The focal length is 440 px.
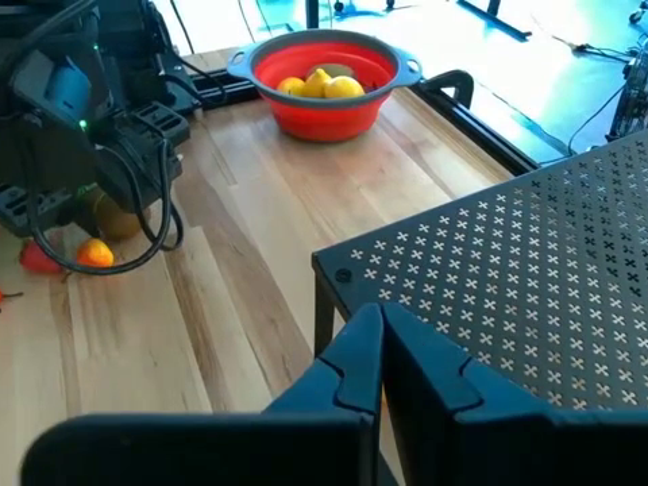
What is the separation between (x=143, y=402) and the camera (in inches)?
13.49

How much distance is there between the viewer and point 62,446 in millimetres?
35

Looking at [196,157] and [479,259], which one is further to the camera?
[196,157]

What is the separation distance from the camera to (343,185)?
1.698 feet

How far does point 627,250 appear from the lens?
25.9 centimetres

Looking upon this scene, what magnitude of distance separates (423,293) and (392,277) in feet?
0.07

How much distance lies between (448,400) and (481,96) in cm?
270.4

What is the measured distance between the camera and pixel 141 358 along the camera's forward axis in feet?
1.21

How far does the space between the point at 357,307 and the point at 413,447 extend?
16.0 centimetres

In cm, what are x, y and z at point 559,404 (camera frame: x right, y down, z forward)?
(10.9, 7.4, 19.5)

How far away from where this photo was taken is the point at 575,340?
8.56 inches

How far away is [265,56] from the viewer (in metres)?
0.60

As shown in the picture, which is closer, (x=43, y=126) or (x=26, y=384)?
(x=43, y=126)

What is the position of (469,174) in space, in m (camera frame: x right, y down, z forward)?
(0.178, -0.083, 0.527)

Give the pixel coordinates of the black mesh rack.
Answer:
[552, 272]

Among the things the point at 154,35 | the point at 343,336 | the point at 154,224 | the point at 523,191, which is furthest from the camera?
the point at 154,35

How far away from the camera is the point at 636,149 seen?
0.33 m

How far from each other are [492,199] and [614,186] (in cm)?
9.4
